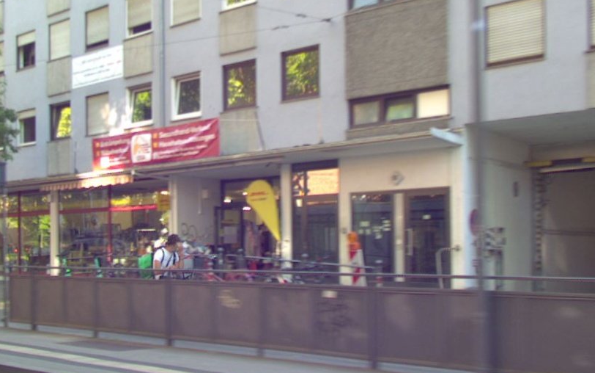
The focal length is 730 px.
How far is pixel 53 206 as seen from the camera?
968 inches

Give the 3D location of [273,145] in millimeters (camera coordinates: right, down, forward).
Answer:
(-663, -1048, 19427)

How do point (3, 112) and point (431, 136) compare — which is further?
point (3, 112)

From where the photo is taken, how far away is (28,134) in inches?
1071

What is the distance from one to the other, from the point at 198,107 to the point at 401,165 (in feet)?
22.2

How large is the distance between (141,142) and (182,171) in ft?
5.72

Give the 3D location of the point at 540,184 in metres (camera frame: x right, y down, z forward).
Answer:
(6.29, -0.02, 20.35)

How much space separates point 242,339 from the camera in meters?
8.25

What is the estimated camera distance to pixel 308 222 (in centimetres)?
1892

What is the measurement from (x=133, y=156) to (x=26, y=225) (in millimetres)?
10438

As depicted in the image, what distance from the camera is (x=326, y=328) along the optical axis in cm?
775

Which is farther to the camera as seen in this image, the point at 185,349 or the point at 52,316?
the point at 52,316

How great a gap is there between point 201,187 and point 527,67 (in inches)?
402

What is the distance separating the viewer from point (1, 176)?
11.1 meters

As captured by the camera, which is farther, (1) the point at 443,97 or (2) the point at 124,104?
(2) the point at 124,104

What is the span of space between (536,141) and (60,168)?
14.9m

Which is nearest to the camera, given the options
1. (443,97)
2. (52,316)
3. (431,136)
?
(52,316)

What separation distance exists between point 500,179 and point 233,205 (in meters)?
8.20

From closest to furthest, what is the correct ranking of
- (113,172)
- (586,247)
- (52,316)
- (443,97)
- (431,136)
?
(52,316), (431,136), (443,97), (113,172), (586,247)

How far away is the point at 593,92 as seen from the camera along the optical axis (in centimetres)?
1519

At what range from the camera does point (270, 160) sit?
18.0m

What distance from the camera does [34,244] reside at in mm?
28356

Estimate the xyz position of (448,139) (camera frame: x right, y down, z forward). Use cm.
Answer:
(311, -95, 1603)
